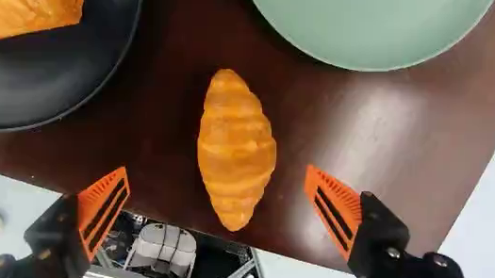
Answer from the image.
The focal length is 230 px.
- Does the croissant @ [236, 143] have a width below 90 mm?
= yep
- For reaching the black plate @ [22, 82], does the croissant @ [236, 143] go up or down in the picture?
= up
- Looking at the picture, would you say the croissant @ [236, 143] is left or right of the black plate @ [22, 82]?
= right
